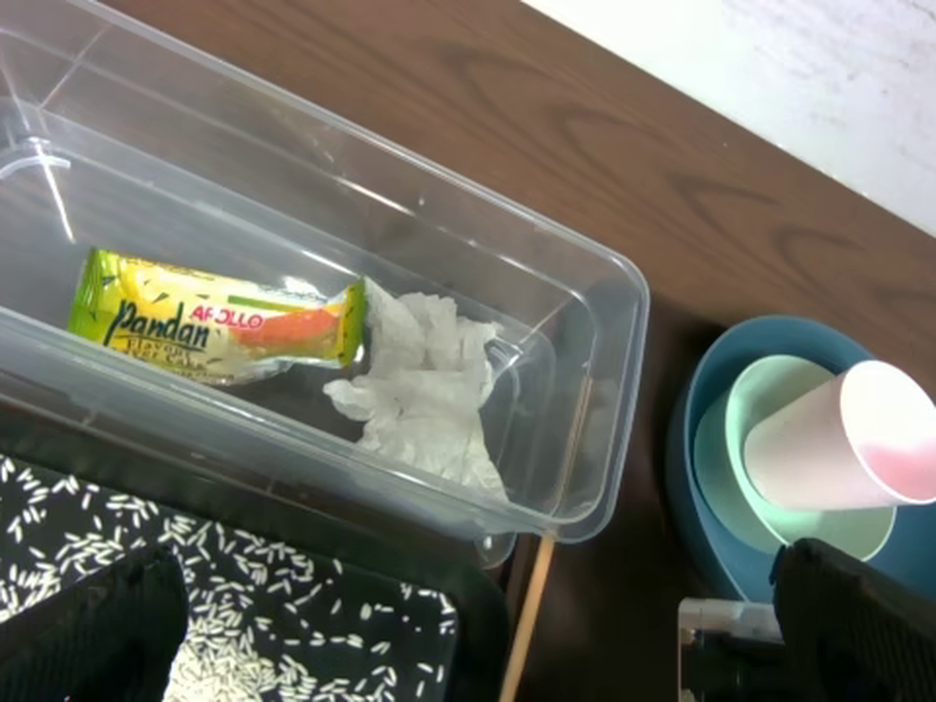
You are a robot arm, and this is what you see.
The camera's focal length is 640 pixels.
**Does the green bowl at (780, 377) lie to the right of the gripper in the frame?**
Yes

**gripper too close to the cup. which way should it move sideways, left or right?**
left

**Can you tell me whether moving the gripper 20 centimetres forward would leave its fingertips short of the green bowl at (780, 377)?**
Yes

